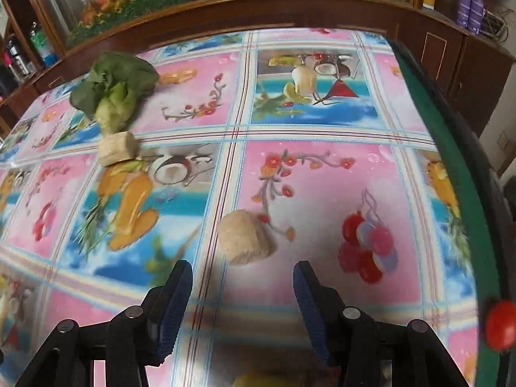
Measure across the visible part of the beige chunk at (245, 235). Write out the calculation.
True span: about 2.6 cm
Opposite edges: (219, 248), (262, 228)
Apparent span = sqrt((262 - 219)^2 + (248 - 228)^2) = 47 px
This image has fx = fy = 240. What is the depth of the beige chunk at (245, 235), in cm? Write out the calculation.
Distance from the camera = focal length * true span / apparent span = 240 * 2.6 / 47 = 13.3 cm
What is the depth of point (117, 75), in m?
0.22
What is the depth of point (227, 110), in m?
0.22
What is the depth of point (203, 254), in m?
0.15
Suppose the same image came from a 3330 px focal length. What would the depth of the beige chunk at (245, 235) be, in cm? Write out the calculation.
Distance from the camera = focal length * true span / apparent span = 3330 * 2.6 / 47 = 184.2 cm
